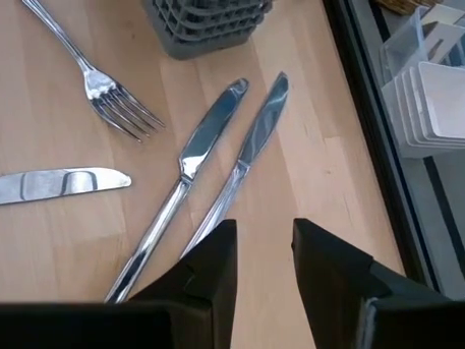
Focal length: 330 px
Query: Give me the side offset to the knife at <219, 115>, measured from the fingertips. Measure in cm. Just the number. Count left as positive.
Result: 2.1
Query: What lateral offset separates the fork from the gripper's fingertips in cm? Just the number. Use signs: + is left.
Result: 9.8
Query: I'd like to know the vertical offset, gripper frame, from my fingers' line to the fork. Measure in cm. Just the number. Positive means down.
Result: -2.5
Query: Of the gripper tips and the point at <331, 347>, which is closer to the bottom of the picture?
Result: the point at <331, 347>
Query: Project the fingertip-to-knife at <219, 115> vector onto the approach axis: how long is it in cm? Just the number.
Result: 18.3
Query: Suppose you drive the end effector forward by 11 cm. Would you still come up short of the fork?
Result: yes
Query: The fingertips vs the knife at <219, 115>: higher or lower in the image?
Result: lower
